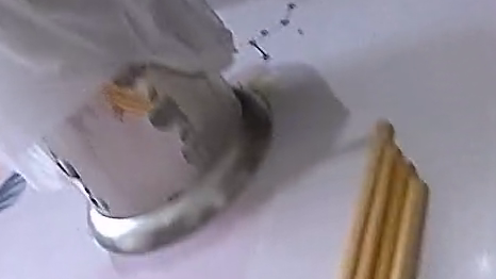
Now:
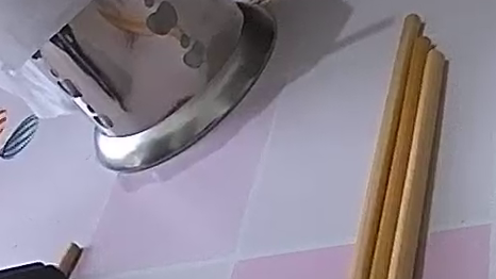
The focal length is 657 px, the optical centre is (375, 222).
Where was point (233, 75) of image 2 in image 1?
[229, 167]
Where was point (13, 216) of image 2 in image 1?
[1, 276]
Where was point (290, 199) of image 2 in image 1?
out of view
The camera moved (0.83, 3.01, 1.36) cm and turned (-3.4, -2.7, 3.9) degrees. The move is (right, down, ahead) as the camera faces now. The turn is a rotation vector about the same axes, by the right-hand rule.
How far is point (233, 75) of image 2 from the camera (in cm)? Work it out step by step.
Match in image 1: (229, 167)
Lens distortion: too large to triangulate
Estimated depth ≈ 30.0 cm
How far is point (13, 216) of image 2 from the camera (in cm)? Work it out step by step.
Match in image 1: (1, 276)
Lens distortion: too large to triangulate
Estimated depth ≈ 35.3 cm
